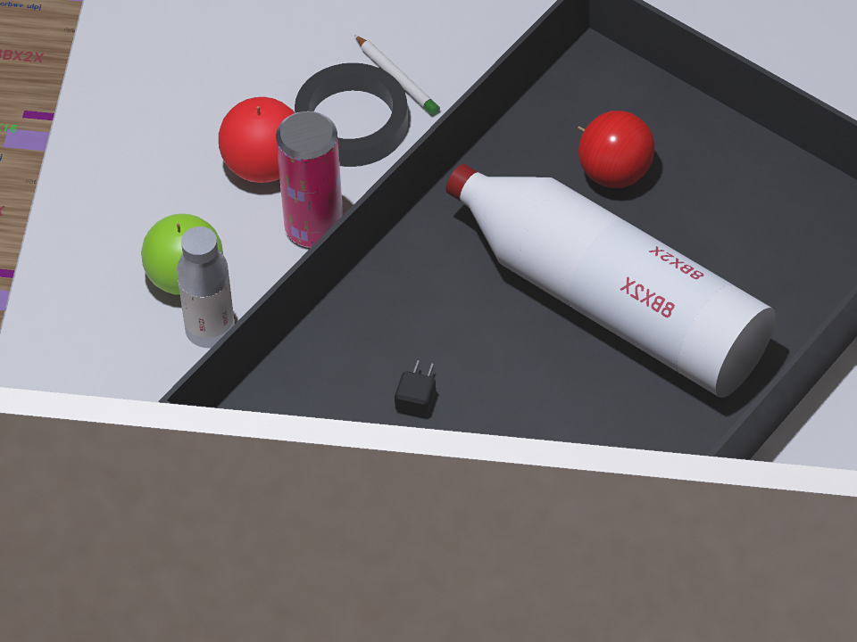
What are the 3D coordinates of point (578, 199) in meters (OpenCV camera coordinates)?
(0.130, -0.105, 3.039)

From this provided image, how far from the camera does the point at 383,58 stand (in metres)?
3.232

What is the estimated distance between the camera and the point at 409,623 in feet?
8.115

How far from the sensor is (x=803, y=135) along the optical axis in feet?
10.343

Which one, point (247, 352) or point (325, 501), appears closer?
point (325, 501)

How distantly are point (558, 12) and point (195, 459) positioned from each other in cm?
96.7

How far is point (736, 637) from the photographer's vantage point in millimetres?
2430

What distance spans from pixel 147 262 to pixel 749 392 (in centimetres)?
53.2

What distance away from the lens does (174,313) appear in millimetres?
3081

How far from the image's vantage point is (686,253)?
3.103m

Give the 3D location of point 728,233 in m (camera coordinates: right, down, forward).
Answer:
(0.265, -0.078, 3.115)

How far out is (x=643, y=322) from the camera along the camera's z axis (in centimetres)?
298.1

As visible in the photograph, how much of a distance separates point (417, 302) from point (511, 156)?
0.183 m

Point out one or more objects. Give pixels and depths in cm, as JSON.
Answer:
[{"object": "can", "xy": [309, 176], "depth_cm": 303.2}, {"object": "bottle", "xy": [204, 288], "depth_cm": 298.8}]

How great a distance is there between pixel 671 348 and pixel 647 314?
0.035 meters

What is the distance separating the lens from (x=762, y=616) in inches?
94.60

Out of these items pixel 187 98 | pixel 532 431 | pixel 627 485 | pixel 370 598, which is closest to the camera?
pixel 627 485

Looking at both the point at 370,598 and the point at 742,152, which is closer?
the point at 370,598
